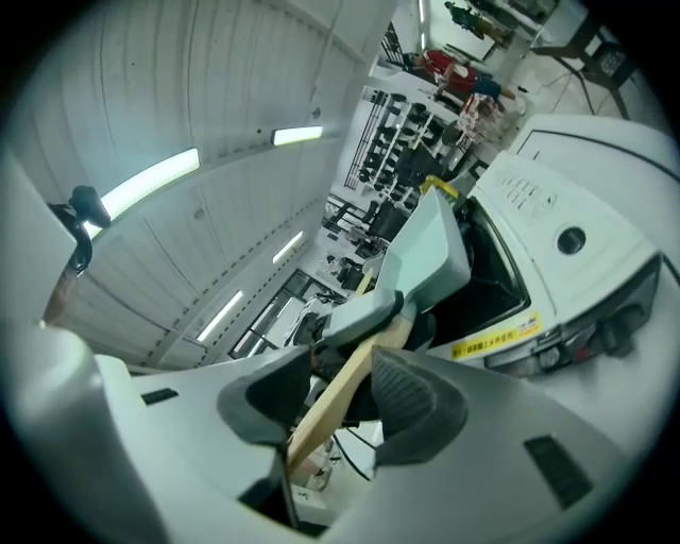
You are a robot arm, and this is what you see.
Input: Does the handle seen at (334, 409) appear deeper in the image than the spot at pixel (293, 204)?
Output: no
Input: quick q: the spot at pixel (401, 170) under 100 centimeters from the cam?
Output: no
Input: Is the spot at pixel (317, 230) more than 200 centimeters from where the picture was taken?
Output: yes
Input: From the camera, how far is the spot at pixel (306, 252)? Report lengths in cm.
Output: ~427 centimeters
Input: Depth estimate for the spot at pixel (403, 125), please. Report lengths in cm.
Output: ~202 centimeters
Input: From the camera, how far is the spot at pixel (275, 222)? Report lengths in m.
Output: ~3.13 meters
